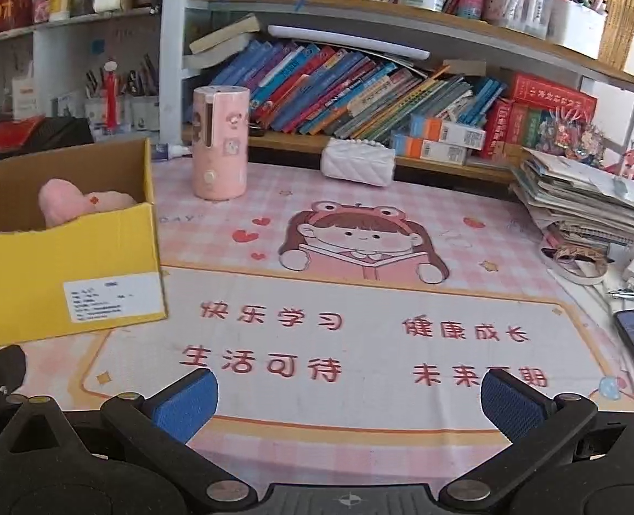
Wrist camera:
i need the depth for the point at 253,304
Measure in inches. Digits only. 15.8
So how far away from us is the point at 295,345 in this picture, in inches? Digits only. 14.0
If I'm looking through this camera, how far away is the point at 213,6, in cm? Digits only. 73.6
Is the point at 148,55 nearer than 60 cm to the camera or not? No
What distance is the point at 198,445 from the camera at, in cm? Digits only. 25.9
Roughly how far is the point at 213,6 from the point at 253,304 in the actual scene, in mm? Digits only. 692
